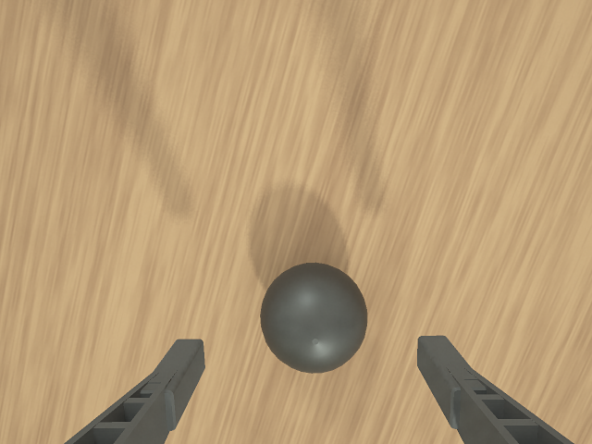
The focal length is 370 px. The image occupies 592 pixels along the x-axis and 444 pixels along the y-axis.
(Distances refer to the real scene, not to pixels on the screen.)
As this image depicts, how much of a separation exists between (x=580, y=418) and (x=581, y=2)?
17.3cm

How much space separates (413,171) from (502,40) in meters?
0.058

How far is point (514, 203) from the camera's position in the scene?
150 mm

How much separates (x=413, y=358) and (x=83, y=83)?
178 millimetres

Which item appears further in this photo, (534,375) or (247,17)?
(534,375)

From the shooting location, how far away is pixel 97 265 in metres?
0.158

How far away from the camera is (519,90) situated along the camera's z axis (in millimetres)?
143

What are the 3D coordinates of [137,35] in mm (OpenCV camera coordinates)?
(-61, -72, 142)

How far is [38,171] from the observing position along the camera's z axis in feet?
0.497

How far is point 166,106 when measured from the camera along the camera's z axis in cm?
14.6

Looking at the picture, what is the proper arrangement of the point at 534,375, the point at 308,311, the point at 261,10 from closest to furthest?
the point at 308,311
the point at 261,10
the point at 534,375

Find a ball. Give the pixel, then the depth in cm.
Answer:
(314, 317), 11.9 cm

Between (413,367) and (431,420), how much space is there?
2.7 cm

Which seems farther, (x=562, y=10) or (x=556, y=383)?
(x=556, y=383)

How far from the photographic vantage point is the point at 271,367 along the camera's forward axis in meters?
0.164

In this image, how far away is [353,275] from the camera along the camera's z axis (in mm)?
156

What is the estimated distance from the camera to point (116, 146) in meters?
0.149

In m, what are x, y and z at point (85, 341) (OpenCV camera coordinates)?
(-0.093, 0.053, 0.163)
